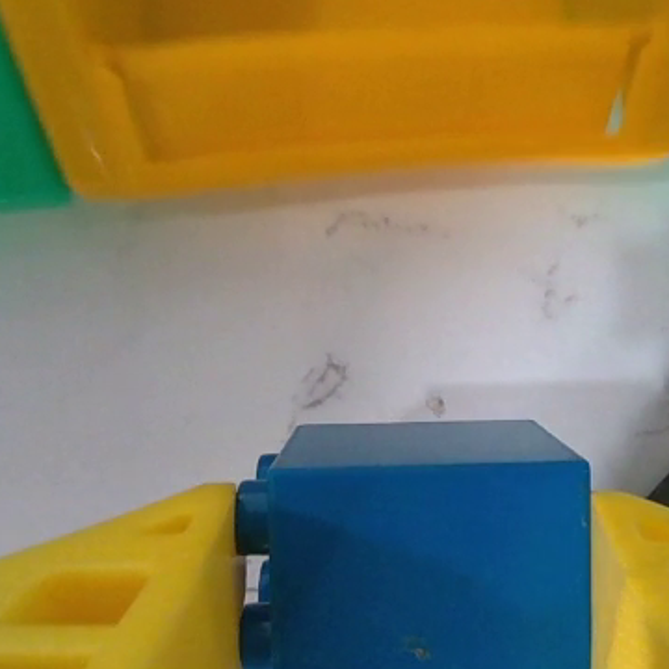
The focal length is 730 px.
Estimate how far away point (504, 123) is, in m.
0.140
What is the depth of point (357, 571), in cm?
8.6
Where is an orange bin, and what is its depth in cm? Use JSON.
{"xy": [222, 23], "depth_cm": 16.8}
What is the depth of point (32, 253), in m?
0.163
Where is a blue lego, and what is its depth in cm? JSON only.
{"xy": [430, 543], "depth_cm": 8.6}
